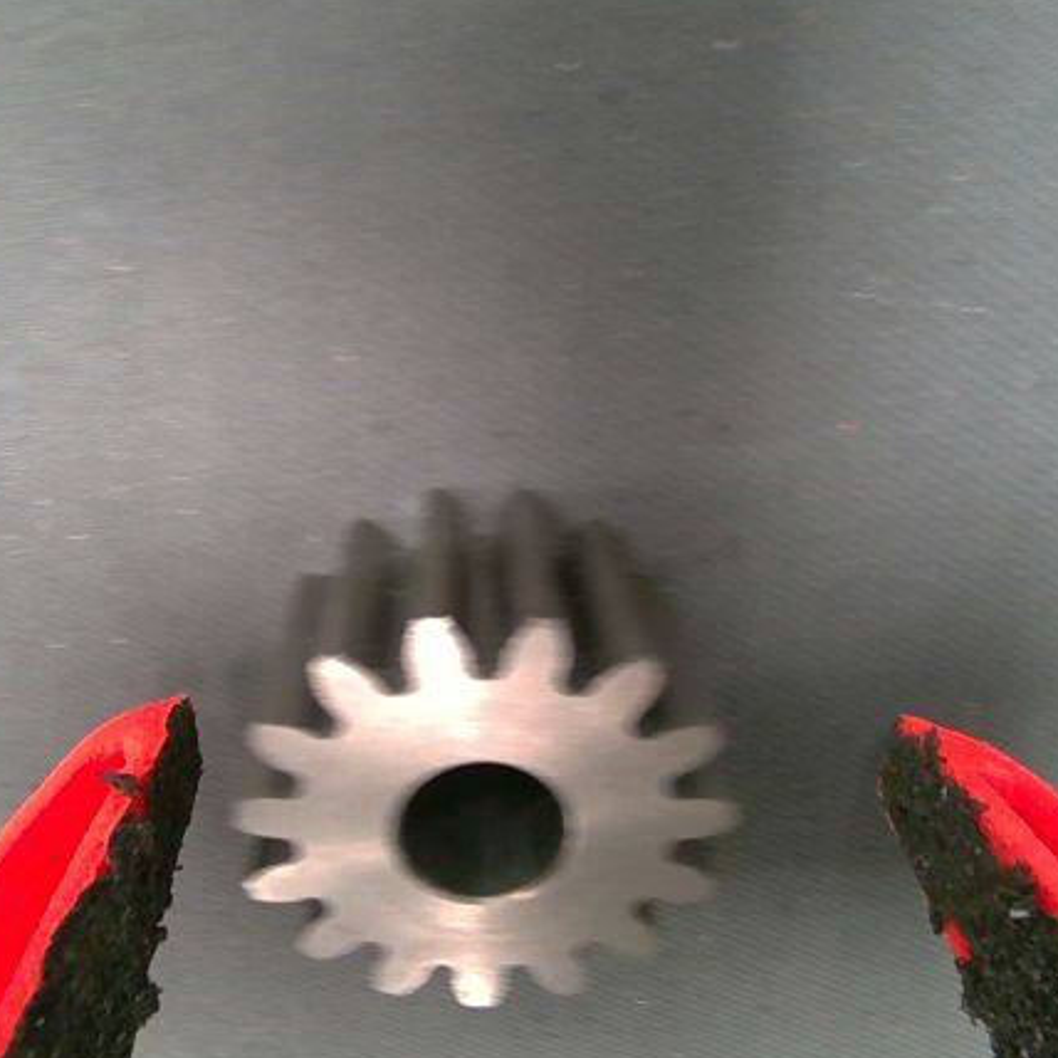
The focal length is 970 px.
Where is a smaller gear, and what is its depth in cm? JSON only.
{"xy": [488, 809], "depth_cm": 9.3}
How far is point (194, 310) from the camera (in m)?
0.092
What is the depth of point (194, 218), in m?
0.088
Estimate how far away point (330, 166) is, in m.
0.087
